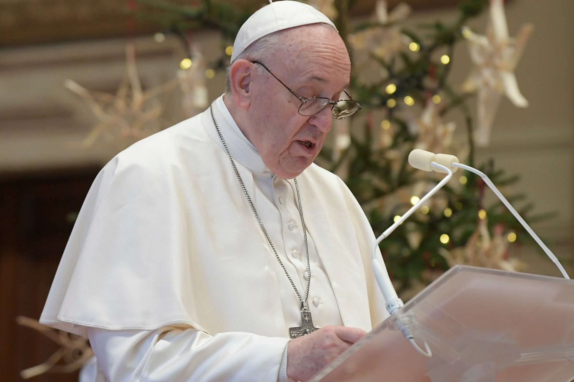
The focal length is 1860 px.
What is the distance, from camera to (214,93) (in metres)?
11.8

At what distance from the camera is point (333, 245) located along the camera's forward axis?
503 centimetres

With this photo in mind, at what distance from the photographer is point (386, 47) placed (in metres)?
8.56

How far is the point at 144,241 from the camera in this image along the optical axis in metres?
4.46

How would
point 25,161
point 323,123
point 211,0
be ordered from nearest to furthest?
1. point 323,123
2. point 211,0
3. point 25,161

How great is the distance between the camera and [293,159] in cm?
467

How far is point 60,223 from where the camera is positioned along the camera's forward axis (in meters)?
13.4

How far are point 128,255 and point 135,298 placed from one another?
7.3 inches

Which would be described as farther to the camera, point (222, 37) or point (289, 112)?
point (222, 37)

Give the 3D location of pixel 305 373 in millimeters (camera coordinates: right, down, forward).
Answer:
(39, 375, 3800)

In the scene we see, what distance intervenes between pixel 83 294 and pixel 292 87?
735 millimetres

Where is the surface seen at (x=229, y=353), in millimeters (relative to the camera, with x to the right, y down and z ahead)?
(-124, 351, 3998)

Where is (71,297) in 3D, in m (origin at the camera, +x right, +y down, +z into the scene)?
(-0.51, 0.25, 4.36)

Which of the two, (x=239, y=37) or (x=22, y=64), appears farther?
(x=22, y=64)

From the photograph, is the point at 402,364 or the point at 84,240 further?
the point at 84,240

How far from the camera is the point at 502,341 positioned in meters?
3.42

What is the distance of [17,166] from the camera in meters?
12.8

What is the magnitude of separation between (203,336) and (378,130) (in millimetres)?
7163

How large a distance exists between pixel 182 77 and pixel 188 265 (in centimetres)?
429

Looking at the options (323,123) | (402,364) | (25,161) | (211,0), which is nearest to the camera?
(402,364)

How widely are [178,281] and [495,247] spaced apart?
3.41 m

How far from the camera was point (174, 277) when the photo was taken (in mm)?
4277

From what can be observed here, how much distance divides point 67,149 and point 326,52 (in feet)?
26.7
